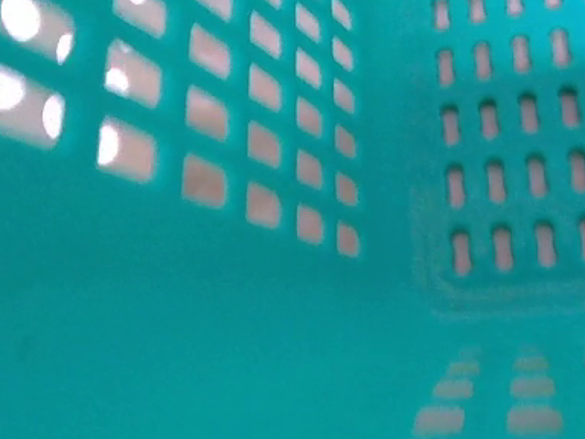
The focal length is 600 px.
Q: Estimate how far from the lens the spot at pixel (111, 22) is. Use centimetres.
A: 7.6 cm
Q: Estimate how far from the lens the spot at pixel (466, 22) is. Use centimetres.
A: 14.3 cm
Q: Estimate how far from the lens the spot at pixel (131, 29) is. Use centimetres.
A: 7.8 cm
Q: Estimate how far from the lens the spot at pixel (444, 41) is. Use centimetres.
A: 14.4 cm
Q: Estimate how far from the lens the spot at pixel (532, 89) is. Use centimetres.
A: 13.3 cm
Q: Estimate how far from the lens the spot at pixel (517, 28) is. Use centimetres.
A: 13.8 cm
